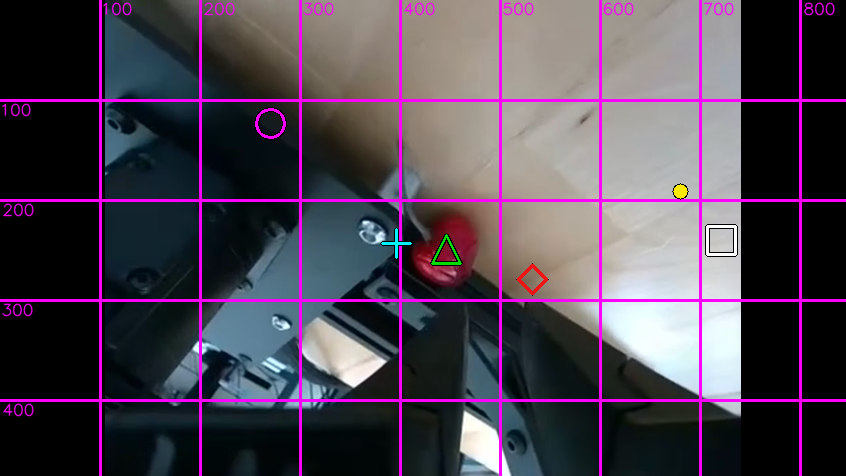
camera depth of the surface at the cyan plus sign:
142 millimeters
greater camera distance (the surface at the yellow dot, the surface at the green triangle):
The surface at the green triangle
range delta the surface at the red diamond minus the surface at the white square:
40 millimeters
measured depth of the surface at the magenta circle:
128 millimeters
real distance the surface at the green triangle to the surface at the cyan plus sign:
18 millimeters
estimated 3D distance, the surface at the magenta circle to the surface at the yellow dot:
118 millimeters
